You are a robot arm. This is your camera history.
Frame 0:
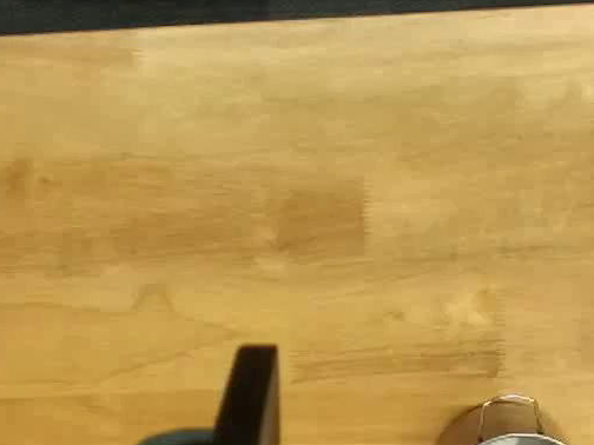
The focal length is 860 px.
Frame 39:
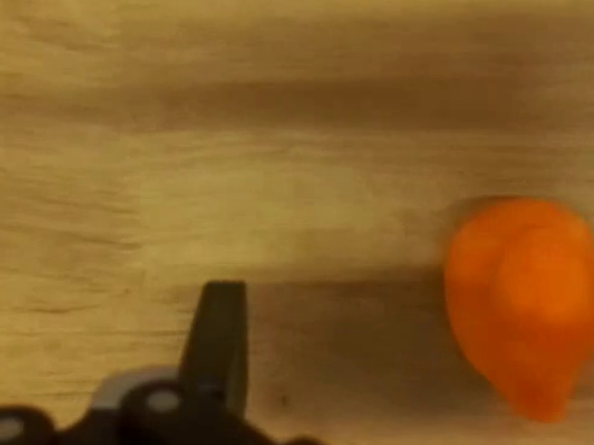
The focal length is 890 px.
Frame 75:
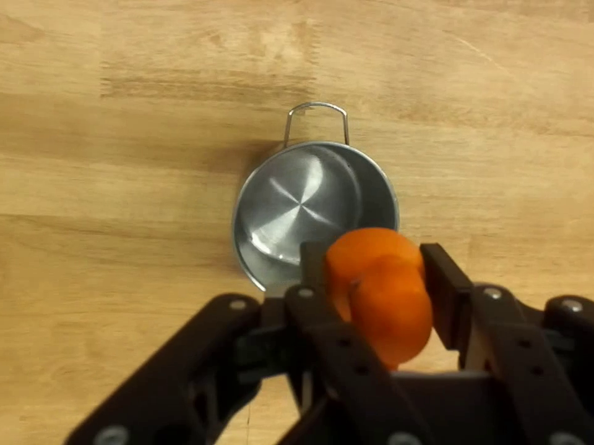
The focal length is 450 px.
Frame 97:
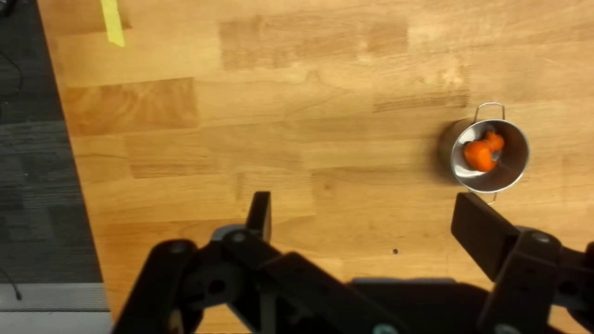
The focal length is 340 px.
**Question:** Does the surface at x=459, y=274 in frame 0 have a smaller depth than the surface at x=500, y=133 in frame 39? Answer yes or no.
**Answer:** no

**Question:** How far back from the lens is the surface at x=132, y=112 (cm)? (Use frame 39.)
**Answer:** 22.2

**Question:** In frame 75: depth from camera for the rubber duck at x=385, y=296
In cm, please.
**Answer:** 13.9

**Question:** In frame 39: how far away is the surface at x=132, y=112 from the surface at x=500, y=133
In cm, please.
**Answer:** 9.1

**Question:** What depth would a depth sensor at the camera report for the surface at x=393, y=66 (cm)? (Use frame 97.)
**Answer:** 48.1

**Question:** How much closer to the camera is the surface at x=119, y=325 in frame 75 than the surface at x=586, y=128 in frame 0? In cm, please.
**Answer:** 18.5

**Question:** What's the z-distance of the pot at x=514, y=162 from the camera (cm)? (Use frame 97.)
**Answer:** 44.8

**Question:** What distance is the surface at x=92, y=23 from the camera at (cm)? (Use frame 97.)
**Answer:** 51.2

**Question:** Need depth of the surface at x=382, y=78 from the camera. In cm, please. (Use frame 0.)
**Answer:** 51.4

